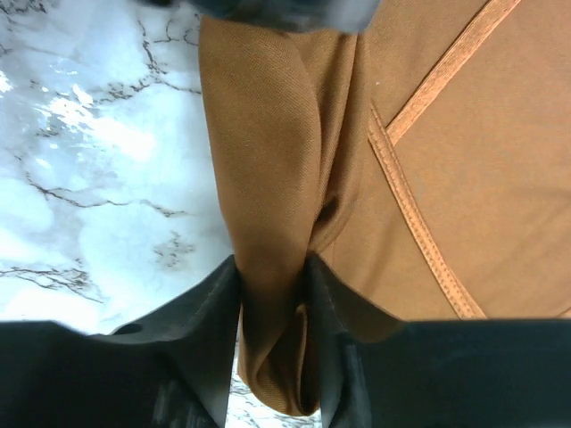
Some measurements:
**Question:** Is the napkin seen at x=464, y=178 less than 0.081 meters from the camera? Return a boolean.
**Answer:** False

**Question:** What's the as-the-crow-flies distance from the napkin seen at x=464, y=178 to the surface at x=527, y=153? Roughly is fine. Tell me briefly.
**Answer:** It's about 0.03 meters.

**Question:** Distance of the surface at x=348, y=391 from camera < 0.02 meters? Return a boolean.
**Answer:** False

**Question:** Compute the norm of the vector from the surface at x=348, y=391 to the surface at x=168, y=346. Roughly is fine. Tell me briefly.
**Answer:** Best guess: 0.03 meters.

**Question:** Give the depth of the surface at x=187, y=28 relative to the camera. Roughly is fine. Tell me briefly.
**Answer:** Roughly 0.11 meters from the viewpoint.

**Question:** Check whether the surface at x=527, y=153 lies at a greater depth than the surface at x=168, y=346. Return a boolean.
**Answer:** True

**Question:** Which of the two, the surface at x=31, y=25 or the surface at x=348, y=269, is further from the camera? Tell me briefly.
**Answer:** The surface at x=348, y=269 lies farther out.

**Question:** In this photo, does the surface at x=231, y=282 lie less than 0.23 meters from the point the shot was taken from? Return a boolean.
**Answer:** True

